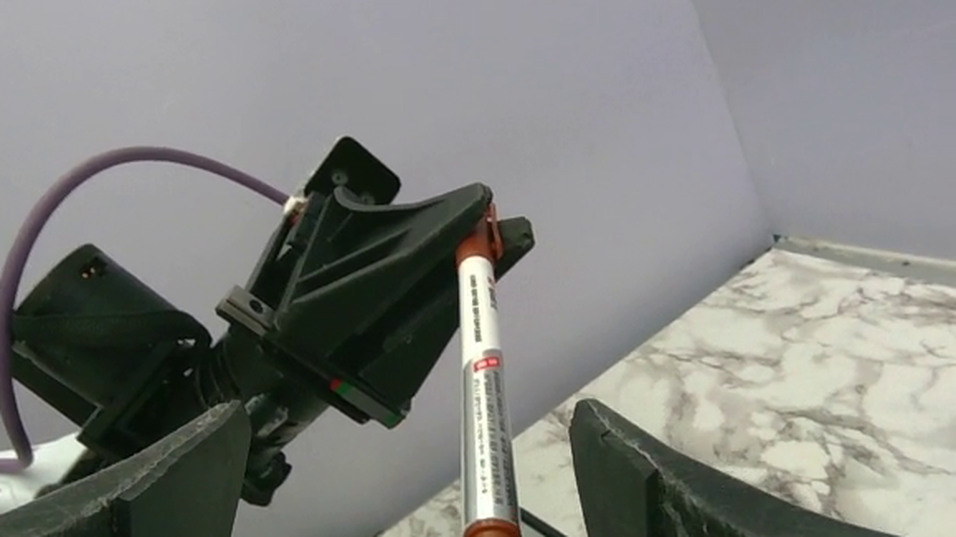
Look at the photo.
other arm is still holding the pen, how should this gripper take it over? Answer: Close gently around the lower part of the barrel, and only let the other gripper release once the hold is firm.
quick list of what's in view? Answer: black robot gripper, purple cable, pen, camera-side gripper fingers, tabletop, plain wall panels
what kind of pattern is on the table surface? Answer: white and grey marble veining
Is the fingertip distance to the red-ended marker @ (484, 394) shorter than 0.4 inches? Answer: No.
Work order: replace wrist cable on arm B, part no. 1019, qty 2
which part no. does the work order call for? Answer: 1019
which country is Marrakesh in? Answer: Morocco
